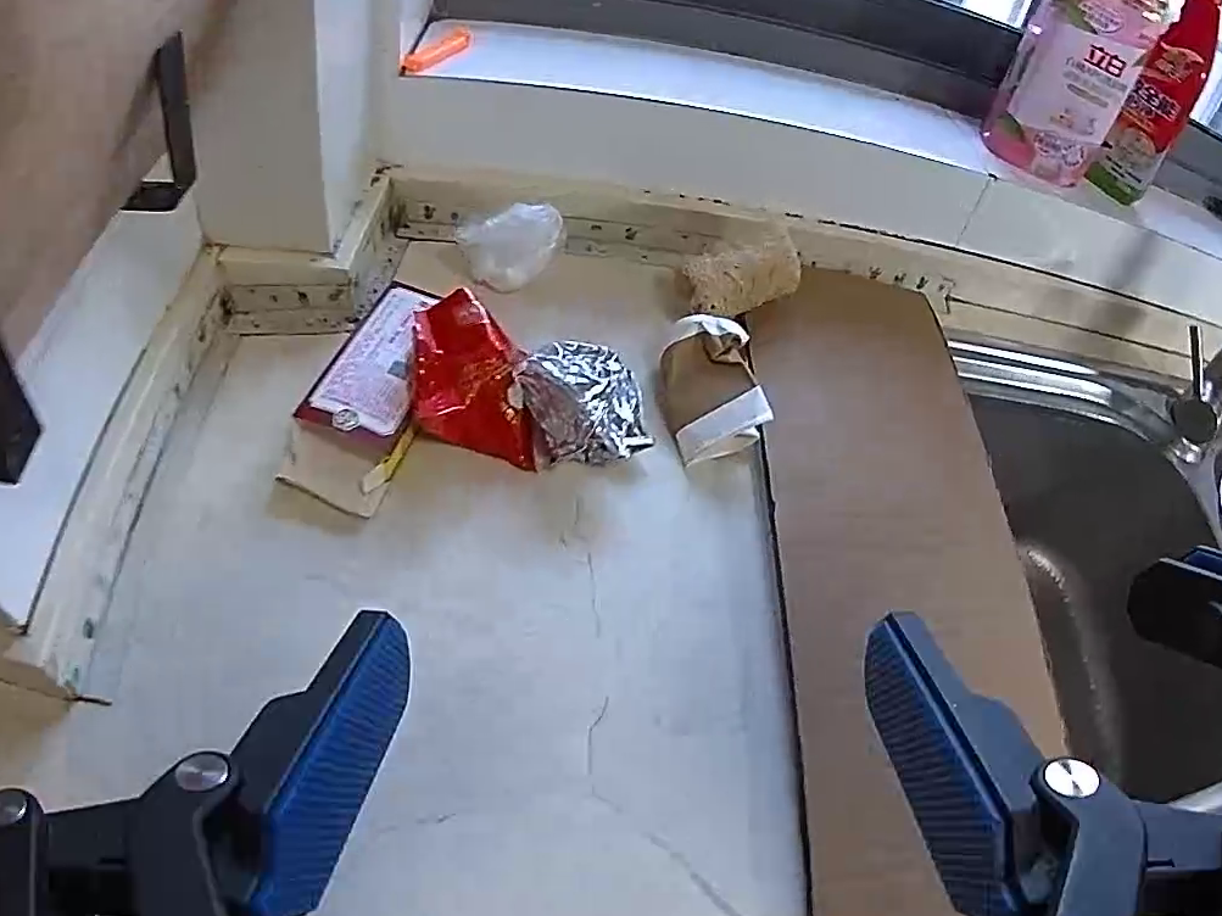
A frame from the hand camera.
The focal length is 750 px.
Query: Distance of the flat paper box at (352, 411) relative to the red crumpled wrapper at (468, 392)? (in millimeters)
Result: 63 millimeters
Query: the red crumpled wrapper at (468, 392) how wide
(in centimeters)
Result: 5.5 centimeters
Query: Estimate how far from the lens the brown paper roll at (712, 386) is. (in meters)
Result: 0.427 meters
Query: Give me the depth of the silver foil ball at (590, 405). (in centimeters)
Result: 37.9 centimeters
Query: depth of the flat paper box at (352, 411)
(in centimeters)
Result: 36.7 centimeters
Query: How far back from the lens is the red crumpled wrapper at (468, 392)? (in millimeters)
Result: 363 millimeters
